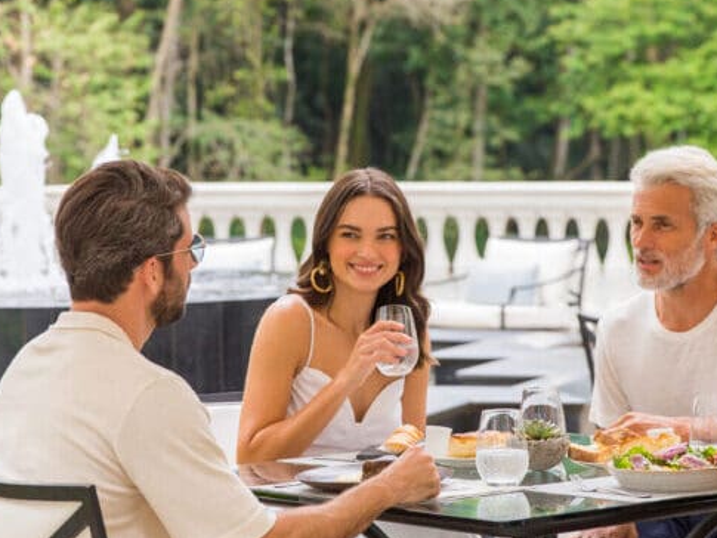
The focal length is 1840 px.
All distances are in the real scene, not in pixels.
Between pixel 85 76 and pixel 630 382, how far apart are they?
23.1 m

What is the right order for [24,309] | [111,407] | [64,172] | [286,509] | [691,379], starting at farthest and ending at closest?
1. [64,172]
2. [24,309]
3. [691,379]
4. [286,509]
5. [111,407]

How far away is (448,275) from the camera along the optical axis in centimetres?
1272

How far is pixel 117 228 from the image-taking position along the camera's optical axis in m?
3.12

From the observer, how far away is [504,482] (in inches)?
143

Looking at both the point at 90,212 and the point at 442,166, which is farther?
the point at 442,166

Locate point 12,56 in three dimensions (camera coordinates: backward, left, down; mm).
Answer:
(-27879, 5220, -3203)

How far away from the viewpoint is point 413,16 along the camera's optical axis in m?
27.6

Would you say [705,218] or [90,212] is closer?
[90,212]

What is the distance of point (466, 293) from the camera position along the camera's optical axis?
1167 cm

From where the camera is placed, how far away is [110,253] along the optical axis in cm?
313

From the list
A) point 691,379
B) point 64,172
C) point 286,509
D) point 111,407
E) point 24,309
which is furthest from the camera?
point 64,172

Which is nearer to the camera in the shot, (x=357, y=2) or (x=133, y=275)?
(x=133, y=275)

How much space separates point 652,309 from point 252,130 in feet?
81.6

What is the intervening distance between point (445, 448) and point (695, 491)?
64 cm

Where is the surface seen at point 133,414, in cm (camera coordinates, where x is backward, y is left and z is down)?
(-301, 37, 24)

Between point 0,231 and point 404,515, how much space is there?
770cm

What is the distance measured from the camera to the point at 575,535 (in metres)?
4.31

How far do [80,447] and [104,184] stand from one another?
45cm

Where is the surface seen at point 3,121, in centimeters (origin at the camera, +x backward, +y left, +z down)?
(-1045, 201, -83)

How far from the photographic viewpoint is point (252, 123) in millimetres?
28746

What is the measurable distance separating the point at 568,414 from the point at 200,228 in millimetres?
6686

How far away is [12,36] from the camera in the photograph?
1049 inches
